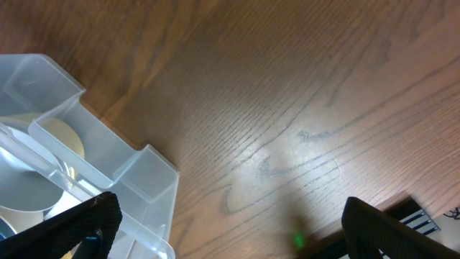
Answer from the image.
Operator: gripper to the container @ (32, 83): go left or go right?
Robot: Left
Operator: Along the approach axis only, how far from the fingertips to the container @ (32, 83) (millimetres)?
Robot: Roughly 208 millimetres
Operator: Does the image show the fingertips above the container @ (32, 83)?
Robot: No
